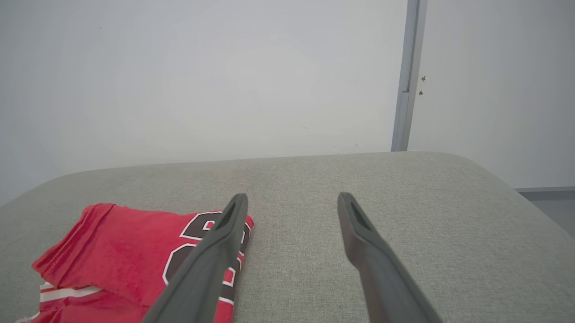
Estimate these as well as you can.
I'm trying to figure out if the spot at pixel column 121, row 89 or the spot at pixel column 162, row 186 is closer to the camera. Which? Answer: the spot at pixel column 162, row 186
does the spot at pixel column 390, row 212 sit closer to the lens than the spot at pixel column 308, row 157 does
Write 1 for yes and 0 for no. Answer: 1
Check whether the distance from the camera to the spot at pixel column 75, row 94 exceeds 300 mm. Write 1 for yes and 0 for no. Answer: 1
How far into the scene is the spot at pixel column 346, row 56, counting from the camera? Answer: ~556 mm
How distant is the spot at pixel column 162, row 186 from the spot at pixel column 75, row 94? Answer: ~562 mm
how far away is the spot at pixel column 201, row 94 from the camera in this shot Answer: ~634 mm
